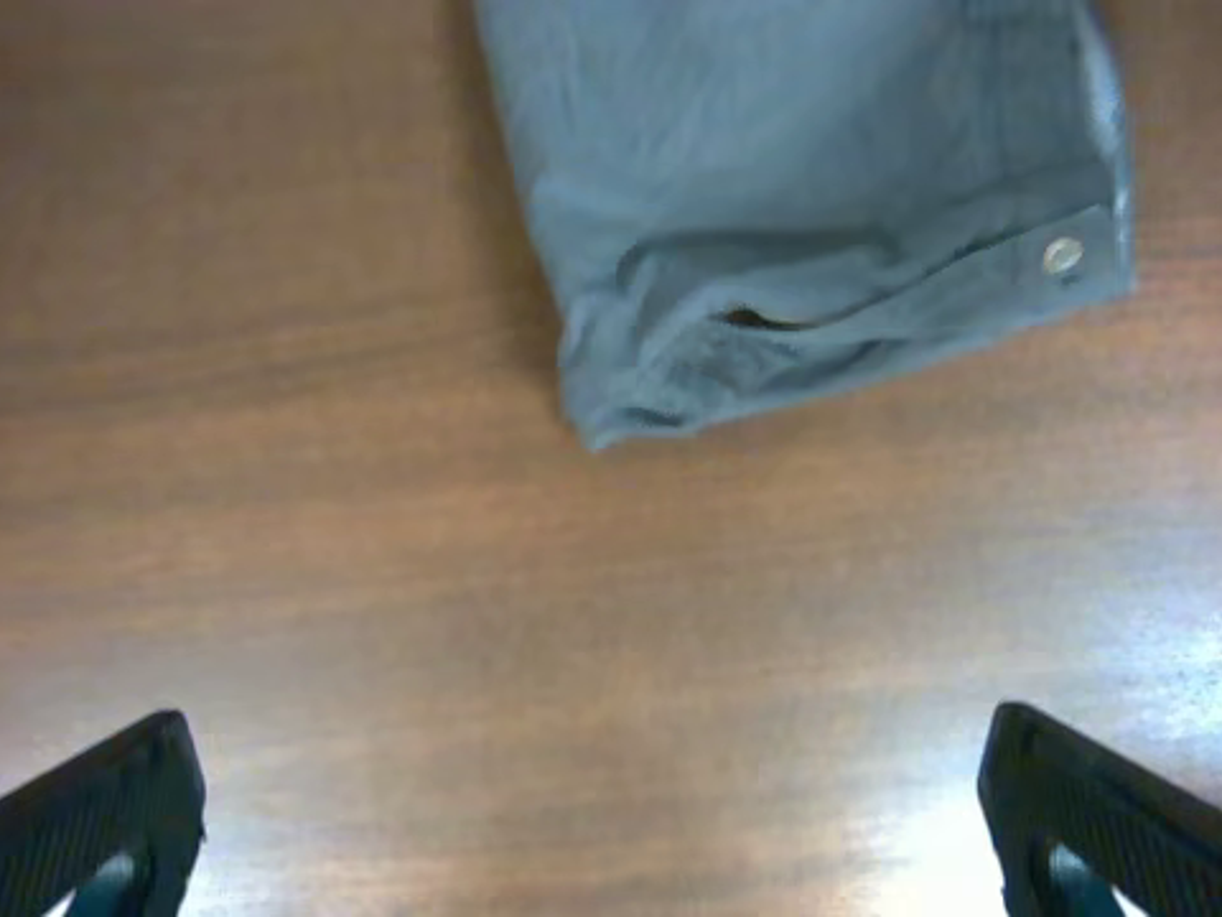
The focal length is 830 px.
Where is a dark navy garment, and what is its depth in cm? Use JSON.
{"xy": [826, 169], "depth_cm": 36.3}
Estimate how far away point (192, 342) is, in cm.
39.7
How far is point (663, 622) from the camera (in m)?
0.394
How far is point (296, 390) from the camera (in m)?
0.397
